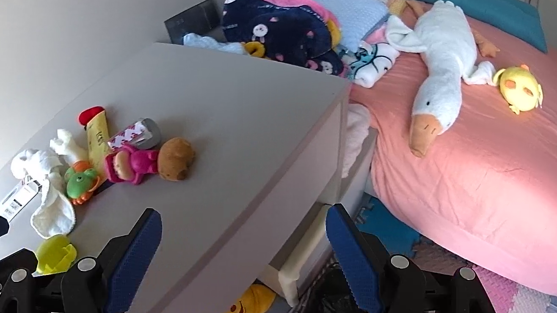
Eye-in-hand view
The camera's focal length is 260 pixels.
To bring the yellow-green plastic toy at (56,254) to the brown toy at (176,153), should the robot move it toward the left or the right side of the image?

Right.

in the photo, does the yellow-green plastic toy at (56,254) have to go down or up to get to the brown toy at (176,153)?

Up.

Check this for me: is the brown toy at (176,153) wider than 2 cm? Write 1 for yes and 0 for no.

1

